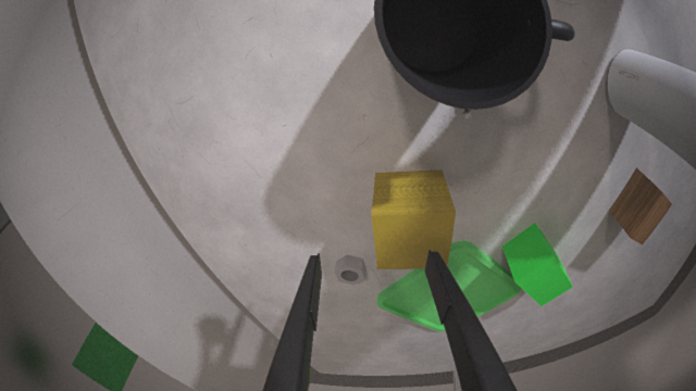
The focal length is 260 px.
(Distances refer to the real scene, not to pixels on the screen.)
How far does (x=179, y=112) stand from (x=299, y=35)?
14.4 centimetres

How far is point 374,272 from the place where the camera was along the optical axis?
0.992 feet

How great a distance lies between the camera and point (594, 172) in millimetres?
183

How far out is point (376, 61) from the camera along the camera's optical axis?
0.559ft

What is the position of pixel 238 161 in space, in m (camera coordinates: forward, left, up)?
(0.237, 0.107, 0.033)

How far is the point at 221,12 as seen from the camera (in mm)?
155

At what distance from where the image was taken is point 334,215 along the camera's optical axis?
0.259 m

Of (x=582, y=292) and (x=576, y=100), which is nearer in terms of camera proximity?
(x=576, y=100)

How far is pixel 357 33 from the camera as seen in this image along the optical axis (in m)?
0.160

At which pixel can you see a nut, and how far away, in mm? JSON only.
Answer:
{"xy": [353, 265], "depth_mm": 279}

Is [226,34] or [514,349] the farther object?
[514,349]

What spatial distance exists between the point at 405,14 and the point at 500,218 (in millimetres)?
208

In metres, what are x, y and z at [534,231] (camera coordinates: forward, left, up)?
(0.223, -0.197, -0.038)

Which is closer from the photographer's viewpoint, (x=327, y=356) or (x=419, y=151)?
(x=419, y=151)

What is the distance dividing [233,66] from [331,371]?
71.0 centimetres

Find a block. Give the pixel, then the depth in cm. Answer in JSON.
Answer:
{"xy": [411, 218], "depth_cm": 17.4}

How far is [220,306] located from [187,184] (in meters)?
0.373

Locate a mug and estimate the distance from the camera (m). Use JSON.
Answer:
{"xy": [469, 47], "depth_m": 0.149}

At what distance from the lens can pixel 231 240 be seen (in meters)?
0.309

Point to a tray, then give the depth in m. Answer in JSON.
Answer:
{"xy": [469, 278], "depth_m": 0.286}

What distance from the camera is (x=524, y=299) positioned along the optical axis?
0.309 m
